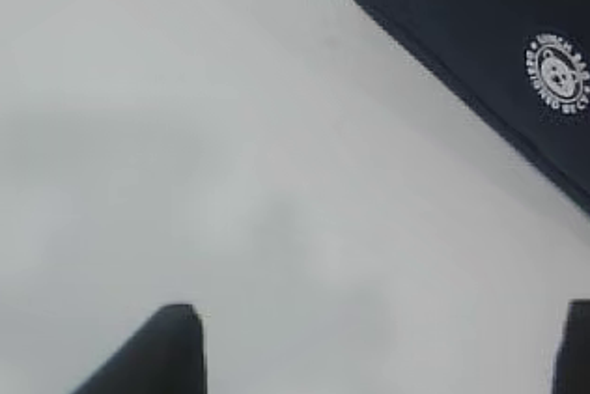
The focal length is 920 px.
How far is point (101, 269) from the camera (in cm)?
38.8
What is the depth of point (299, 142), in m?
0.428
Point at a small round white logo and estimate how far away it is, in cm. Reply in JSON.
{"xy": [562, 68], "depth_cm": 35.9}
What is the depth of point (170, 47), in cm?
46.5
